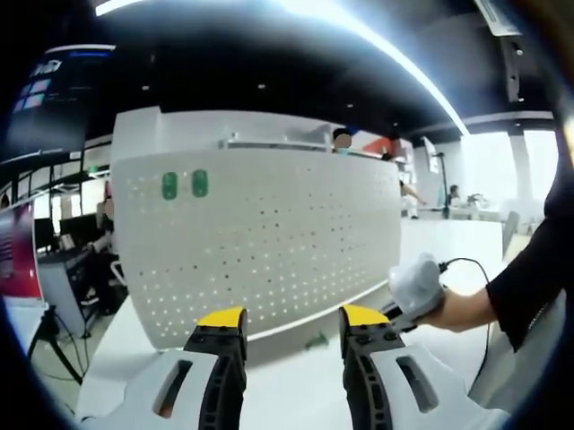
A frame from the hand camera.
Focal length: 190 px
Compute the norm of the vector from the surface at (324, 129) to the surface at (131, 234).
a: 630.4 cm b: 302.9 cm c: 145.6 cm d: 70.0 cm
b

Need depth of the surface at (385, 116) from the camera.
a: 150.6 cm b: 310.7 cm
b

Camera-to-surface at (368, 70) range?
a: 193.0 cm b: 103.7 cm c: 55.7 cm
a

